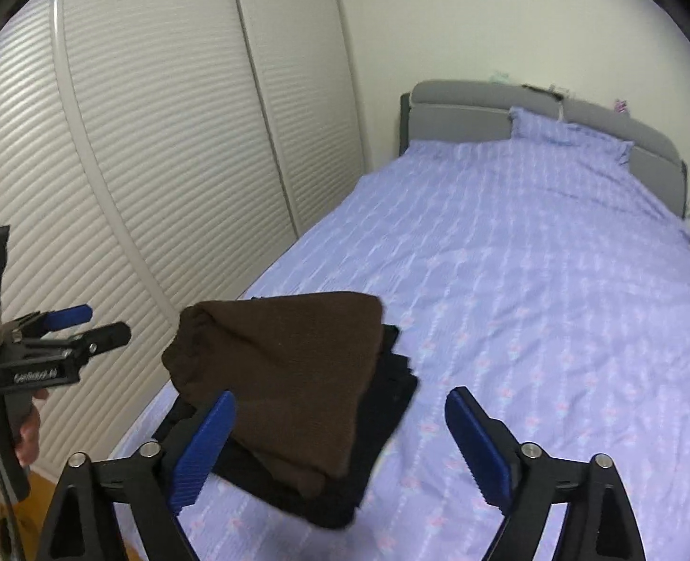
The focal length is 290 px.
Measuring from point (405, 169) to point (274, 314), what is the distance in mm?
1035

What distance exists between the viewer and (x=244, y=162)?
120.9 cm

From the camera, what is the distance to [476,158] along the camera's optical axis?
1130 millimetres

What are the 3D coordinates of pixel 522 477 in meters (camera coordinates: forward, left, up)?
(0.059, -0.052, -0.055)

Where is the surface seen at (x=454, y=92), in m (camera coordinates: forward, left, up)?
(1.341, -0.618, 1.088)

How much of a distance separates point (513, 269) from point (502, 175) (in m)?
0.620

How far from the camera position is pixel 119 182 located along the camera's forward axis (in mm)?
721

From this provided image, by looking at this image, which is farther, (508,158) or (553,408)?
(508,158)

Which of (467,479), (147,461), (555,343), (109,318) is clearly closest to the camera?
(147,461)

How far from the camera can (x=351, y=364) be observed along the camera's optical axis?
29.0cm

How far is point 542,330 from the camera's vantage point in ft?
1.432

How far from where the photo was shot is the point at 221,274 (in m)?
1.230

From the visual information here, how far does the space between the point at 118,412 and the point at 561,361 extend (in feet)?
4.379

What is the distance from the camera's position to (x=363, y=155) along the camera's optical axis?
2089 mm

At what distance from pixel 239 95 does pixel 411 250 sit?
3.471 ft

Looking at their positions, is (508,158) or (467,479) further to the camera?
(508,158)

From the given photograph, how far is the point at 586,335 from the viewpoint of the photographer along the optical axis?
40.0cm

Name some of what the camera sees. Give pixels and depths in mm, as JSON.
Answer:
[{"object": "black garment", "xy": [383, 405], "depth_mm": 337}]
